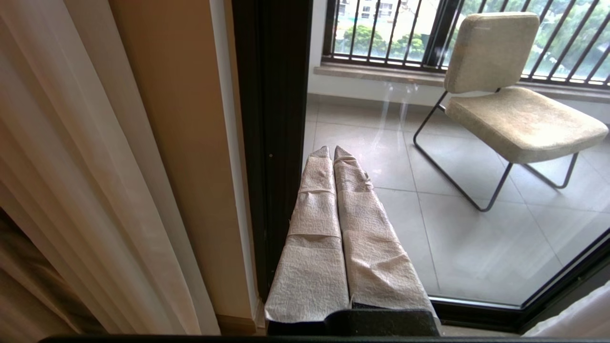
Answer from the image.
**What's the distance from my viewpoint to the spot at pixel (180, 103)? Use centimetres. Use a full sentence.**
The spot at pixel (180, 103) appears at a camera distance of 45.7cm.

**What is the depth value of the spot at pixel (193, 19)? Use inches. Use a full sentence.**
The spot at pixel (193, 19) is at a depth of 14.9in.

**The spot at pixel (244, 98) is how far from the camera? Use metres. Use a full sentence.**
In this image, the depth of the spot at pixel (244, 98) is roughly 0.514m.

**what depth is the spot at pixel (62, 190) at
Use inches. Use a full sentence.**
The distance from the camera to the spot at pixel (62, 190) is 16.1in.

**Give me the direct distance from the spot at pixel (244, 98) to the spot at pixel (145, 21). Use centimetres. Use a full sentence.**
The 3D distance between the spot at pixel (244, 98) and the spot at pixel (145, 21) comes to 17.6cm.

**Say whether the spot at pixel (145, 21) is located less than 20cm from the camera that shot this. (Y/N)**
N

